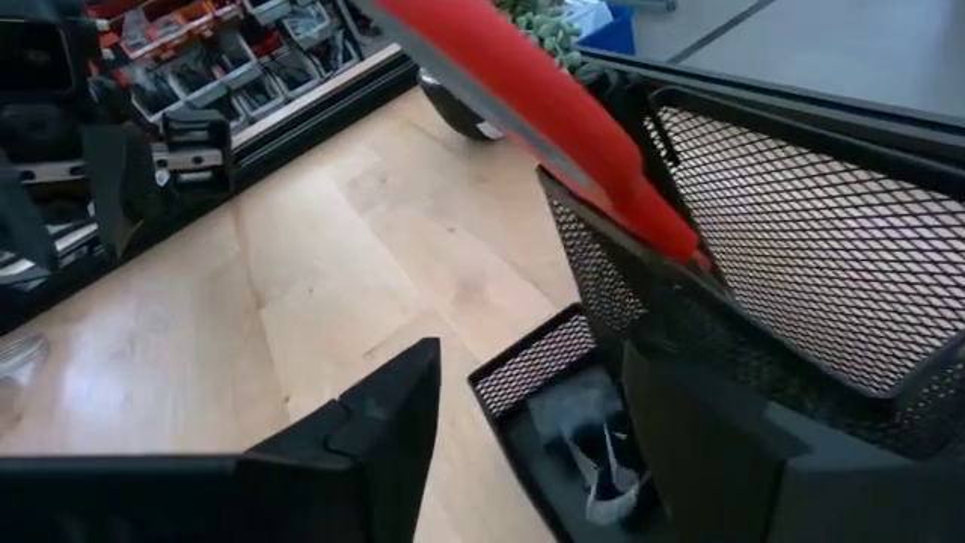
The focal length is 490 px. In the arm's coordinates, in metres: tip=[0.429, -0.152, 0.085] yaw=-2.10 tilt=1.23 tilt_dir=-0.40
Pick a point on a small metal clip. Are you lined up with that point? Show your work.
Small metal clip: at (605, 451)
Spot straight below the gripper: (599, 497)
Gap right in the picture ≈ 0.004 m
Gap up in the picture ≈ 0.016 m
Picture right, in the arm's axes = (cos(yaw), sin(yaw)) = (cos(-2.10), sin(-2.10)) = (-0.505, -0.863)
Picture up, in the arm's axes = (-sin(yaw), cos(yaw)) = (0.863, -0.505)
Move = gap right × picture right + gap up × picture up = 0.004 × (-0.505, -0.863) + 0.016 × (0.863, -0.505) = (0.012, -0.012) m
New position = tip + move = (0.429, -0.152) + (0.012, -0.012) = (0.441, -0.164) m
Distance to move = √(0.012² + (-0.012)²) = 0.017 m
Lined up (within 0.02 m)? 0.017 < 0.02, so yes
